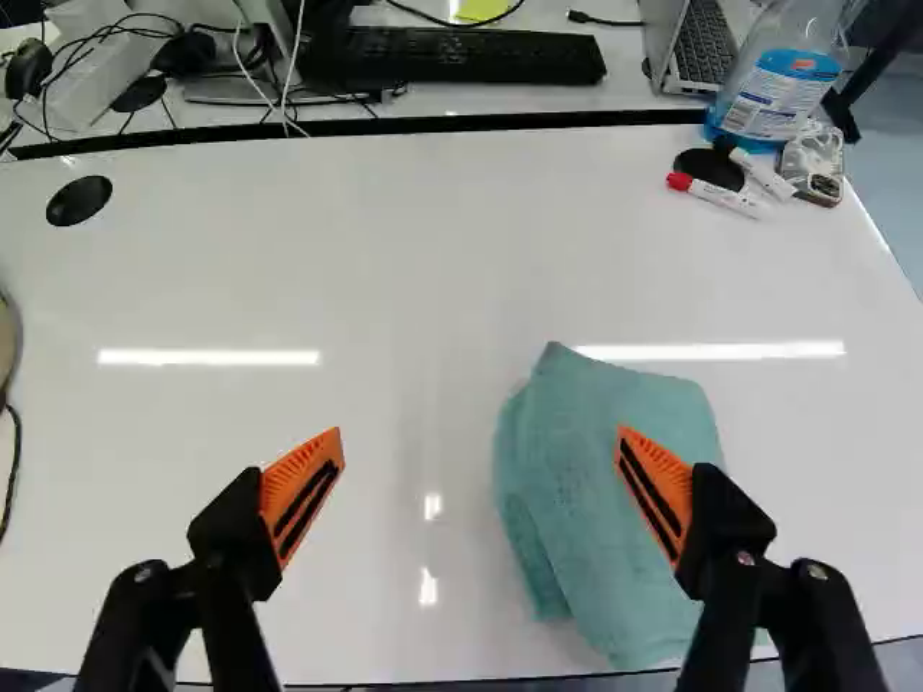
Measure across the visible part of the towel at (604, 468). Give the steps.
Actual size ≈ 20.6 cm
Opposite edges: (579, 634), (621, 366)
Apparent size = √((621 − 579)² + (634 − 366)²) = 271 px
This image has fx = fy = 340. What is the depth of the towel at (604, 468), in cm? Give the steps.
Distance = focal length × actual size ÷ apparent size = 340 × 20.6 ÷ 271 = 25.8 cm
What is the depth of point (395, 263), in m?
0.39
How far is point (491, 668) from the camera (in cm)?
24.5
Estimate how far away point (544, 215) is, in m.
0.41
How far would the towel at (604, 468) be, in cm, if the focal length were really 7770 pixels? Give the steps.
Distance = focal length × actual size ÷ apparent size = 7770 × 20.6 ÷ 271 = 590.6 cm
